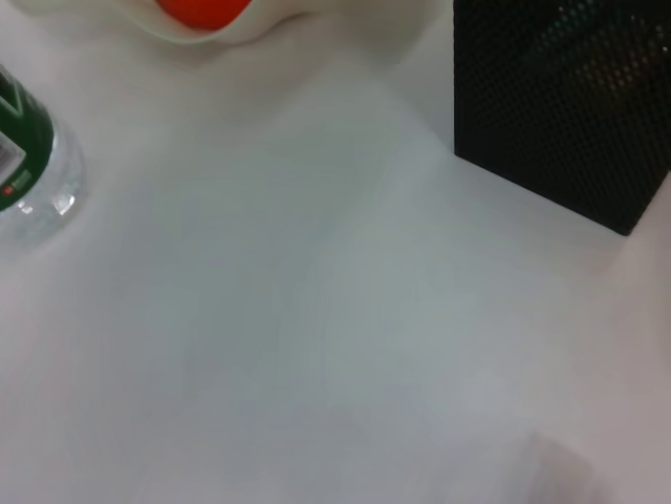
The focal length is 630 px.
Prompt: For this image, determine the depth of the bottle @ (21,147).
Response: 22.8 centimeters

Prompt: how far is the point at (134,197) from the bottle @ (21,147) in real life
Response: 5.0 centimeters

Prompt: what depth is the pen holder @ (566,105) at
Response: 18.4 centimeters

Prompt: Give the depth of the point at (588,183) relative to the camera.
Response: 21.2 centimeters

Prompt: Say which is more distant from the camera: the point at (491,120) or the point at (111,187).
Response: The point at (111,187)

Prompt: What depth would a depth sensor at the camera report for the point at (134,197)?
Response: 26.7 centimeters

